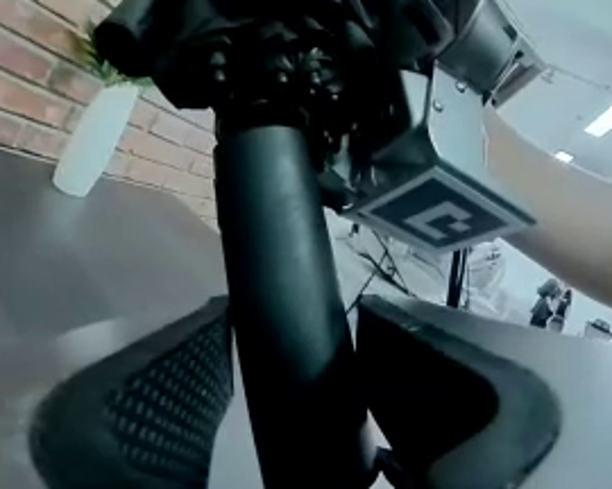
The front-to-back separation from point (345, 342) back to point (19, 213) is 28.2 cm.
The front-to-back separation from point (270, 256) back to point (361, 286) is 115.2 cm.
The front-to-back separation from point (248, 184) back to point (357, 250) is 128.5 cm.
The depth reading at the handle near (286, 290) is 7.8 cm.
